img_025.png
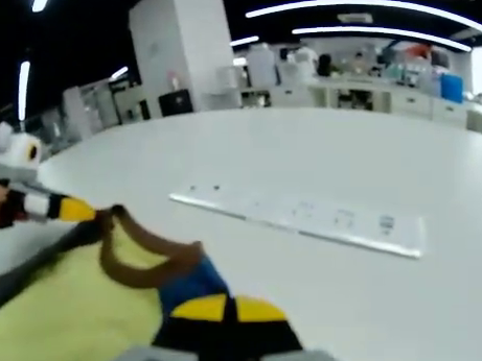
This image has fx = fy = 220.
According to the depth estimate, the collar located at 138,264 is 16.8 centimeters from the camera.
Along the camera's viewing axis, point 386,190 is 22.2 centimeters out.
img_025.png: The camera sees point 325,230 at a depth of 18.3 centimeters.
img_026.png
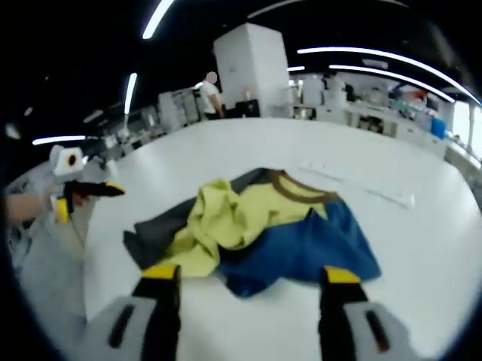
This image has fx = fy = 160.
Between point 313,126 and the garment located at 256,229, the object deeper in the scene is point 313,126.
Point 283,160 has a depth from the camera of 42.3 centimeters.
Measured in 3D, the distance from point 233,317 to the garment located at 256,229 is 10.5 centimeters.
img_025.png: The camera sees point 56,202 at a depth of 13.2 centimeters.
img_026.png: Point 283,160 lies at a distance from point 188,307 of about 40.1 centimeters.
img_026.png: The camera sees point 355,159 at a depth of 37.4 centimeters.
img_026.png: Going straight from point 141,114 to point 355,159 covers 621.4 centimeters.
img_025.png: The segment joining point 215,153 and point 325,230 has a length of 28.3 centimeters.
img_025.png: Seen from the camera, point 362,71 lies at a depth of 455.0 centimeters.
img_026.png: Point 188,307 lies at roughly 14.2 centimeters from the camera.
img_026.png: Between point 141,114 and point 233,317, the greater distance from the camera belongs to point 141,114.
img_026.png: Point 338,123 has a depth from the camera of 175.1 centimeters.
